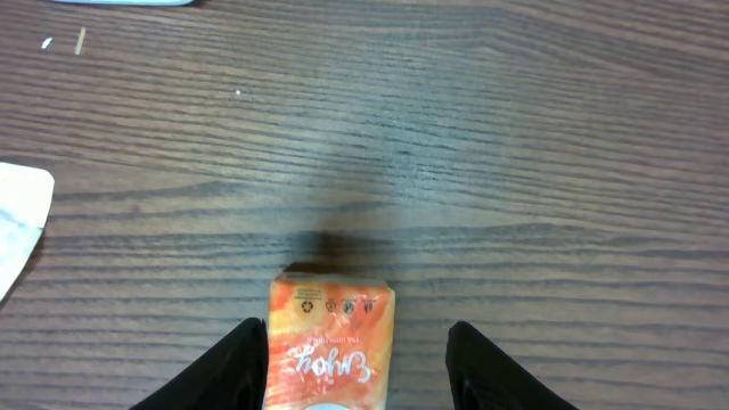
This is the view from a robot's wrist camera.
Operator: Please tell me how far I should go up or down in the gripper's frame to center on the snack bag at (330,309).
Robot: down by 31 mm
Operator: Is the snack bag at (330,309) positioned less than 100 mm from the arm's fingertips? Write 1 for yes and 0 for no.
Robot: 1
